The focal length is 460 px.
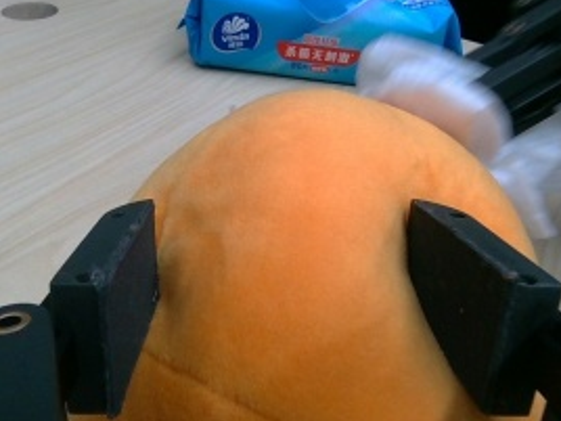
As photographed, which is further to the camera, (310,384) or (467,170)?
(467,170)

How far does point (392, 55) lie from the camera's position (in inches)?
6.00

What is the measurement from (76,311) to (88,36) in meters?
0.375

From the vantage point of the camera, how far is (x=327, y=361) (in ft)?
0.268

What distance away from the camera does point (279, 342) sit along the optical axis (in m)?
0.082

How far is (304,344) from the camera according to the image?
0.082 meters

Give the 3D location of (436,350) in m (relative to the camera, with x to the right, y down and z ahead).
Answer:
(0.028, 0.026, 0.086)

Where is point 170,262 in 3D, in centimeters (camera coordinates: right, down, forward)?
(-2.4, 1.1, 9.6)

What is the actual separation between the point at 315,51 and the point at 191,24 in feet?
0.307

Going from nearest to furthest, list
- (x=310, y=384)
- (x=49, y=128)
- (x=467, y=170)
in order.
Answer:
(x=310, y=384), (x=467, y=170), (x=49, y=128)

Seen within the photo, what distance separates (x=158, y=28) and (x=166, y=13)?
39mm

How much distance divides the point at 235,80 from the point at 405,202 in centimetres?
26.7

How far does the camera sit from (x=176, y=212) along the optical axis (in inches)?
4.01

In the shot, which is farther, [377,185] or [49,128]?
[49,128]

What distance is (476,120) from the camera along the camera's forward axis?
0.459ft

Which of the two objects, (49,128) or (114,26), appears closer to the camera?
(49,128)

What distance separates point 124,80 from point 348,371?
0.298m

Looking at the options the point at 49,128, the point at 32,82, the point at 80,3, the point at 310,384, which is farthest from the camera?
the point at 80,3

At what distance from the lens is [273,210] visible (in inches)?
3.56

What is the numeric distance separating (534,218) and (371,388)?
0.103 m

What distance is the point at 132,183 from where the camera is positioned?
9.40 inches

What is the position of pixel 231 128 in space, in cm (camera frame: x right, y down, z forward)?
(-1.2, -1.9, 10.7)

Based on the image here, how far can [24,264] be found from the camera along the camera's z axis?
19.0 cm
